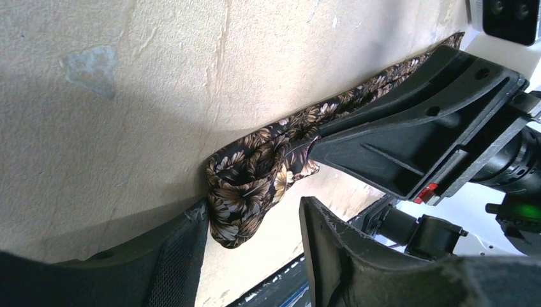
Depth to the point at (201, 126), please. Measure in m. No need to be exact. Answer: 0.13 meters
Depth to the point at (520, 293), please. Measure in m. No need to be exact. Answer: 0.03 meters
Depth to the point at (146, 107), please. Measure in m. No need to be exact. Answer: 0.11 meters
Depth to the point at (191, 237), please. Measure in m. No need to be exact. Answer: 0.11 meters
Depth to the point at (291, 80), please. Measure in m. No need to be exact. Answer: 0.17 meters
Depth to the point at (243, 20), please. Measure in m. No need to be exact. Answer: 0.13 meters
